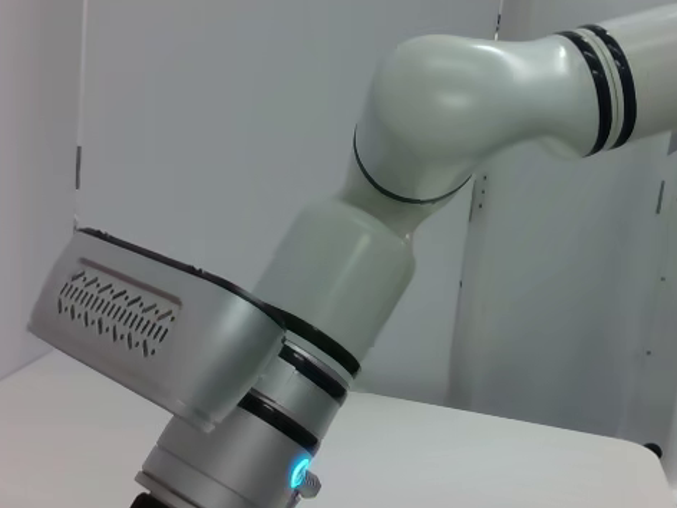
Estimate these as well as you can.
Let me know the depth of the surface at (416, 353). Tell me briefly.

Close to 85.7 cm.

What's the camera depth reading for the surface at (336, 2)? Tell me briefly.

The camera is 79.7 cm from the surface at (336, 2).

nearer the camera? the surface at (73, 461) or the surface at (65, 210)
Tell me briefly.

The surface at (73, 461).

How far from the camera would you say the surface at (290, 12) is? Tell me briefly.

80.3 cm or so.

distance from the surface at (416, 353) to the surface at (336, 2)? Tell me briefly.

Straight line: 34.3 cm.

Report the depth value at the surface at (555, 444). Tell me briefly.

Looks like 77.2 cm.

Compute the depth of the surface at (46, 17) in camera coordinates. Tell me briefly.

76.0 cm or so.

